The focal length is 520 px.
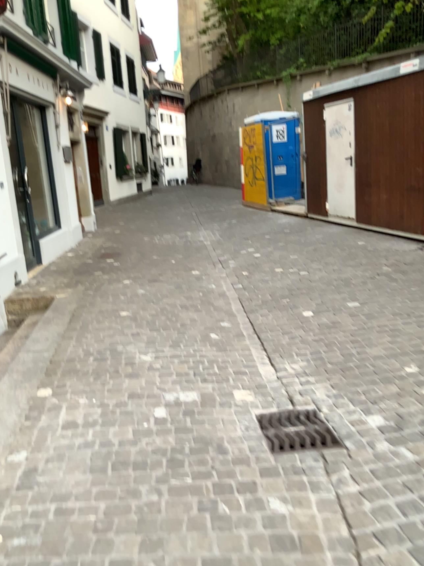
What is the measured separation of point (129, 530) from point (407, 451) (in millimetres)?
1384

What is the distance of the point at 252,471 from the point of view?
2.46 meters

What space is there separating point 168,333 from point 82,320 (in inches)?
36.3

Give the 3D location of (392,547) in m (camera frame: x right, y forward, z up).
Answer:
(0.67, 1.93, -0.98)

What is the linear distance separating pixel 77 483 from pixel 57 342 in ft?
6.84

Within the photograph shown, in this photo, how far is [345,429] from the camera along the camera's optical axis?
283 cm

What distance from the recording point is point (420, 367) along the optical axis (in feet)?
11.6

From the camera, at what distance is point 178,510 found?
2168mm

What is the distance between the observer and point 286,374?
3.61 metres

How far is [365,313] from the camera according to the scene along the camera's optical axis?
4694 mm

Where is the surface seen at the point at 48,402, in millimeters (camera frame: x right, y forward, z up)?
(-1002, 3193, -730)

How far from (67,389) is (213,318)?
178 cm

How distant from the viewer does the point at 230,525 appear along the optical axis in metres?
2.08

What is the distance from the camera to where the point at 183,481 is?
2374 mm

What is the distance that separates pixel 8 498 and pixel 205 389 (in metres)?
1.42

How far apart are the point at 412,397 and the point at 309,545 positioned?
4.77 feet

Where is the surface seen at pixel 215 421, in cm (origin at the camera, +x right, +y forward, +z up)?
(2, 296, -79)

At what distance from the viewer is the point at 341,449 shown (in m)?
2.63
